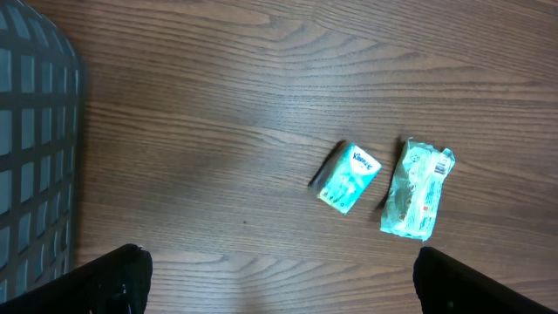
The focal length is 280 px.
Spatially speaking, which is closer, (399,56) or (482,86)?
(399,56)

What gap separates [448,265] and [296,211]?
280 millimetres

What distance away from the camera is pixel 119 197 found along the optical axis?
0.316 meters

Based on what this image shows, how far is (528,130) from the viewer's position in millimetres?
390

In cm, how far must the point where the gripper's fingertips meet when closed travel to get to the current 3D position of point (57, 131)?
23.2

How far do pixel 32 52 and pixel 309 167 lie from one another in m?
0.268

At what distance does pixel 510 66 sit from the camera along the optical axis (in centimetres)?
36.8

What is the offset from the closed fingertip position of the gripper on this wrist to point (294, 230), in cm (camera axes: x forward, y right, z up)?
(26.3, 1.9, -5.9)

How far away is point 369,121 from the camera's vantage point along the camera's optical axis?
348 millimetres

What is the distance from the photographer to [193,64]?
30.3cm

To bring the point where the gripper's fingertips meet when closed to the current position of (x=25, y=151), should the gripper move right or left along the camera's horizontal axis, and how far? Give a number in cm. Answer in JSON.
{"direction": "left", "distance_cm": 16.6}

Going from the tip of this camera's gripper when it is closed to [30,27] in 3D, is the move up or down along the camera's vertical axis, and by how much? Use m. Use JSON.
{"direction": "up", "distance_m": 0.120}

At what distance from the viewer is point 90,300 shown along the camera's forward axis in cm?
7.1

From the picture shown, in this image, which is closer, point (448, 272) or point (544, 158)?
point (448, 272)

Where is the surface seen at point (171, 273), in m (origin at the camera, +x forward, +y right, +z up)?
(0.342, -0.132, -0.141)

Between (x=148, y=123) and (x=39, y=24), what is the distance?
124 millimetres

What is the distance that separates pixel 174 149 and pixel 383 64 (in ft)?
0.863

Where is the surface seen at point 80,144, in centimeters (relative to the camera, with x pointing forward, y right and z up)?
(29.3, -20.9, 1.4)

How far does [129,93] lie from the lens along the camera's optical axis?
0.298 meters

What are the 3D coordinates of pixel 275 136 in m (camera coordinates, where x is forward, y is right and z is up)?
(0.332, -0.006, 0.025)

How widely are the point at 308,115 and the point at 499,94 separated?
263mm

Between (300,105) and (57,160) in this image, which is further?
(300,105)

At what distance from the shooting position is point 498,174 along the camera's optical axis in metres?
0.395

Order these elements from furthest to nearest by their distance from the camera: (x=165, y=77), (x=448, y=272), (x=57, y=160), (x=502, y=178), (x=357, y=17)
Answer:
(x=502, y=178), (x=357, y=17), (x=165, y=77), (x=57, y=160), (x=448, y=272)

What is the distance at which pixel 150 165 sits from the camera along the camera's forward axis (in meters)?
0.315

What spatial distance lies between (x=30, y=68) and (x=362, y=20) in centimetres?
31.0

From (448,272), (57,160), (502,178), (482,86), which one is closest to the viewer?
(448,272)
